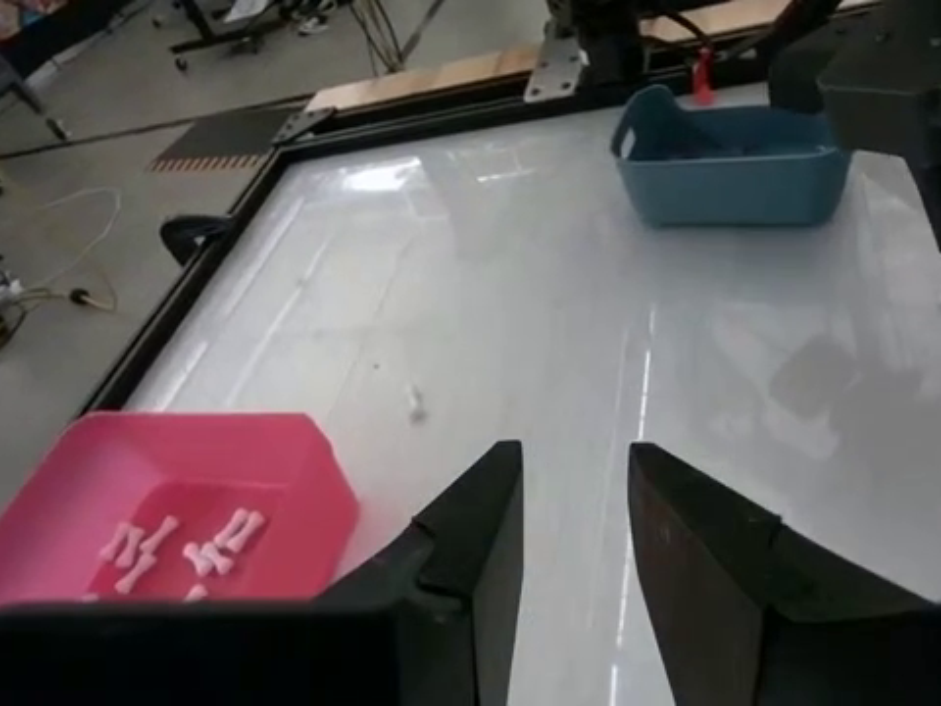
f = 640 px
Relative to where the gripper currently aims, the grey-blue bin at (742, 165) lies 123 millimetres right and 35 millimetres up.
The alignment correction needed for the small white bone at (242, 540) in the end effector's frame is 171 millimetres left and 168 millimetres down.
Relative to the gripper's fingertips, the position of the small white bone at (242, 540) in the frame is lower.
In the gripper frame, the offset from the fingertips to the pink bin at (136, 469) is 258 millimetres left, 150 millimetres down and 260 millimetres forward.
